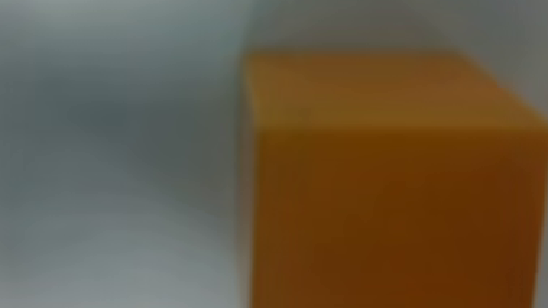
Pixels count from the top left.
> to get to the orange block located at column 395, row 177, which way does the gripper go and how far on each axis
Right 2.0 centimetres, up 1.6 centimetres and forward 0.1 centimetres.
